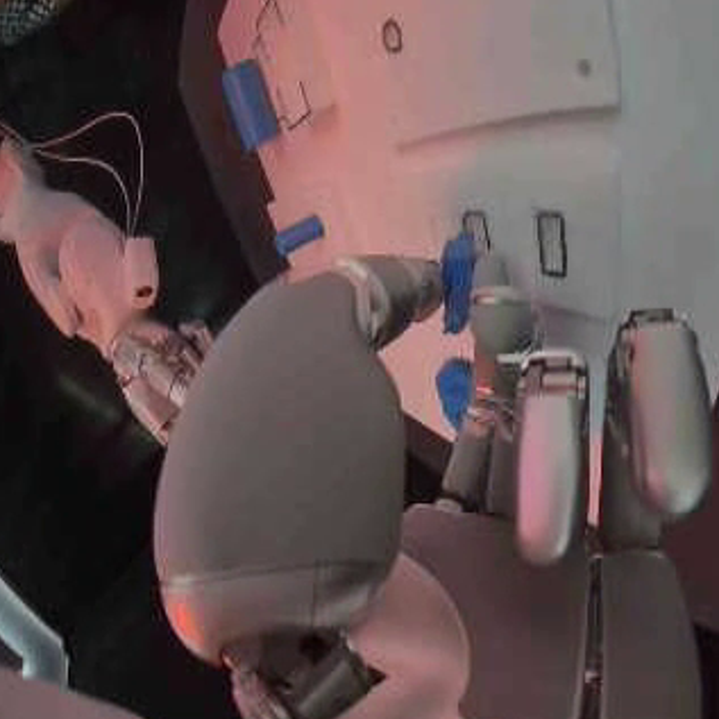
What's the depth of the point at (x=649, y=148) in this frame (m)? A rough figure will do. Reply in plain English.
0.06 meters or so.
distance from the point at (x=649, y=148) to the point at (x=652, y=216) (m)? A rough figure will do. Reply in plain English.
roughly 0.02 meters
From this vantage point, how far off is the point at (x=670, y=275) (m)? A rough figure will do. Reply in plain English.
Approximately 0.07 meters.
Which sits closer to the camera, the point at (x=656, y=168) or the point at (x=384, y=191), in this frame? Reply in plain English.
That would be the point at (x=656, y=168).
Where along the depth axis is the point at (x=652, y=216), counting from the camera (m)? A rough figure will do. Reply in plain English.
Roughly 0.07 meters.
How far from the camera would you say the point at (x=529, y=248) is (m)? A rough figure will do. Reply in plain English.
Roughly 0.11 meters.
